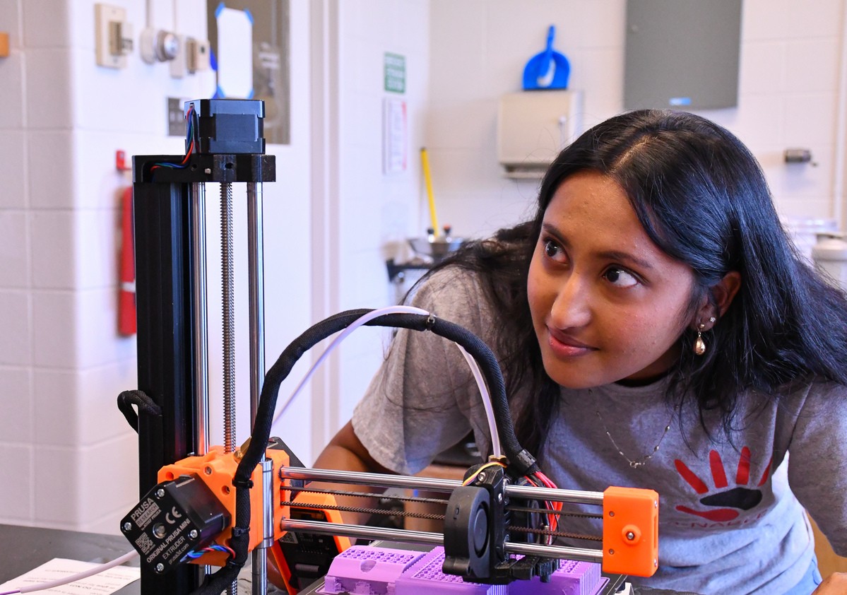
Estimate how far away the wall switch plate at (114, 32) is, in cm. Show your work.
Edges: (113, 5), (115, 68)
True size ~ 12.8 cm
Size in the image = sqrt((115 - 113)**2 + (68 - 5)**2) = 63 px
Focal length ~ 940 px
Distance from the camera = focal length * true size / size in the image = 940 * 12.8 / 63 = 191.0 cm
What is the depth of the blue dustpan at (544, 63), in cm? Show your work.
Edges: (550, 25), (550, 89)
True size ~ 21.9 cm
Size in the image = 89 - 25 = 64 px
Distance from the camera = focal length * true size / size in the image = 940 * 21.9 / 64 = 321.7 cm
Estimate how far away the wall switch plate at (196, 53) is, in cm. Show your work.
Edges: (192, 37), (193, 73)
True size ~ 8.2 cm
Size in the image = sqrt((193 - 192)**2 + (73 - 37)**2) = 36 px
Distance from the camera = focal length * true size / size in the image = 940 * 8.2 / 36 = 214.1 cm
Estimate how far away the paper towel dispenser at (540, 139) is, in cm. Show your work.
Edges: (540, 90), (540, 177)
True size ~ 29.4 cm
Size in the image = 177 - 90 = 87 px
Distance from the camera = focal length * true size / size in the image = 940 * 29.4 / 87 = 317.7 cm
